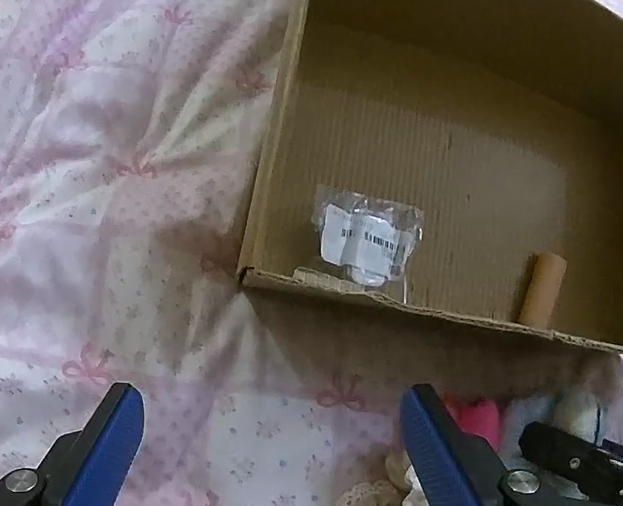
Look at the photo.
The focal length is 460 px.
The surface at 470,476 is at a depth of 0.077 m.
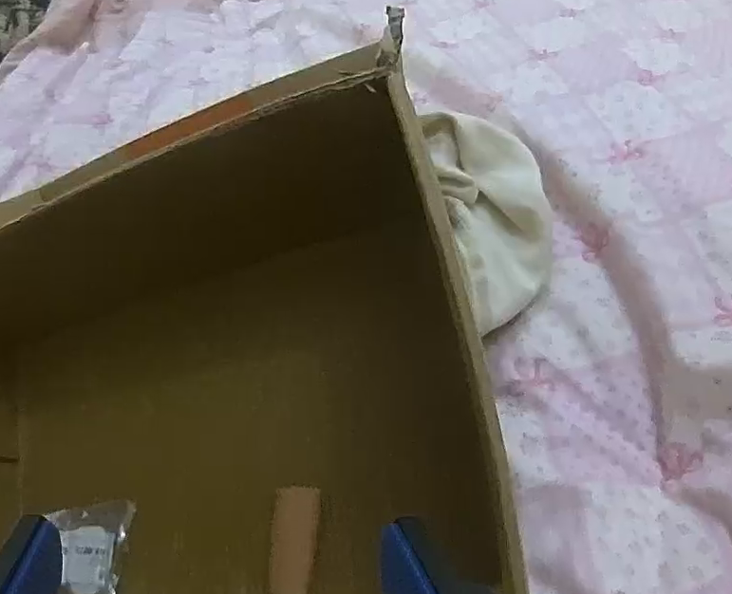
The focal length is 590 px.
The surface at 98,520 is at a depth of 0.270 m.
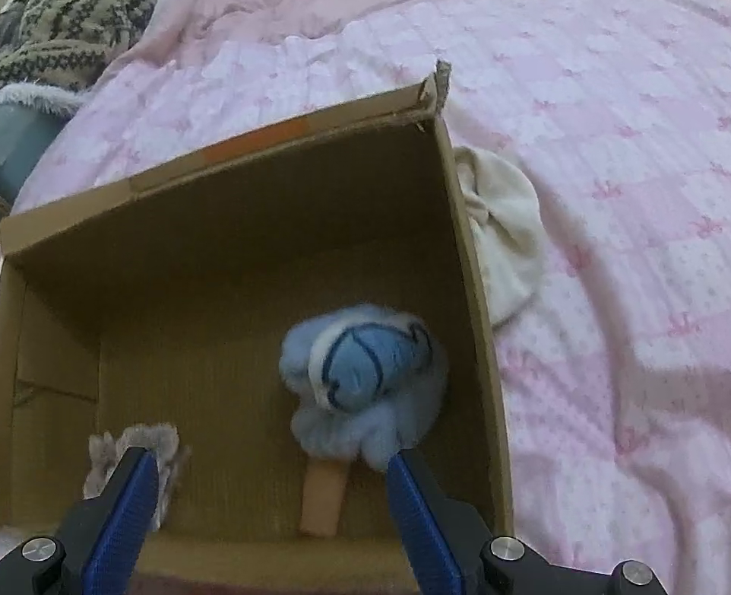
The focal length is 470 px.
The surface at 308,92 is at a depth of 0.587 m.
